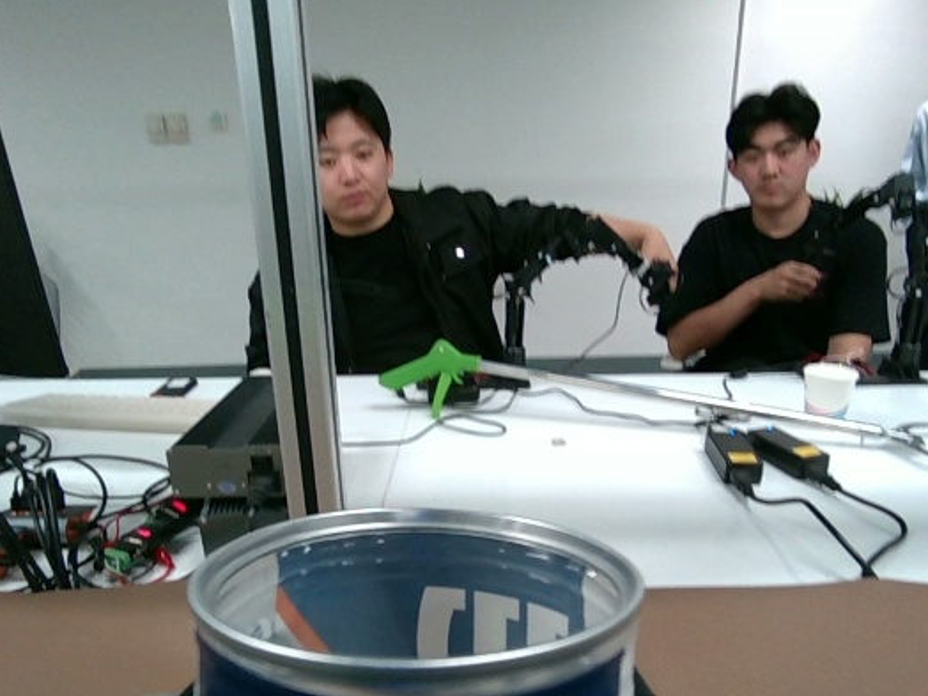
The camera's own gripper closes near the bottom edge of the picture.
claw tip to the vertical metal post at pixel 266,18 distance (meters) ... 0.420
